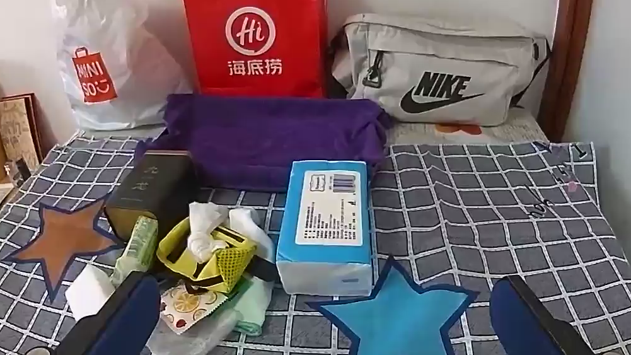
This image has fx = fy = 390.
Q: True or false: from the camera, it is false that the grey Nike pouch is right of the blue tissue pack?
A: False.
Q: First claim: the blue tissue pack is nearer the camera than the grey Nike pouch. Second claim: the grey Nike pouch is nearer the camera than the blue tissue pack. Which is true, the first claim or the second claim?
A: The first claim.
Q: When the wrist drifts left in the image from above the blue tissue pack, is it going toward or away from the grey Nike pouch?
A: Away from.
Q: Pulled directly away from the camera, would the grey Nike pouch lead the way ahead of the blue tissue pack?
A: Yes.
